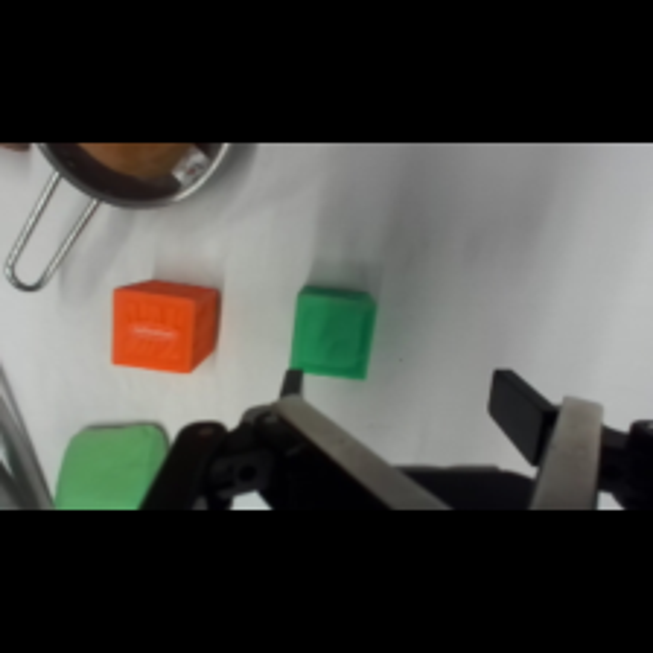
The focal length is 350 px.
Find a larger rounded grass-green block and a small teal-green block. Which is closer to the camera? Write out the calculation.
Larger rounded grass-green block: pixel (109, 464), depth ≈ 28.0 cm
Small teal-green block: pixel (336, 330), depth ≈ 23.1 cm
Compare the depths: 23.1 < 28.0
Closer: small teal-green block
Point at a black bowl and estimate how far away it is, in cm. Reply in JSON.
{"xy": [132, 164], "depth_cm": 23.2}
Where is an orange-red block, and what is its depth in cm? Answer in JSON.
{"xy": [164, 325], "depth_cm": 23.2}
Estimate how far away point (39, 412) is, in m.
0.303
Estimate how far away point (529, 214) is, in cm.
26.5
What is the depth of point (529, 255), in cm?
27.1
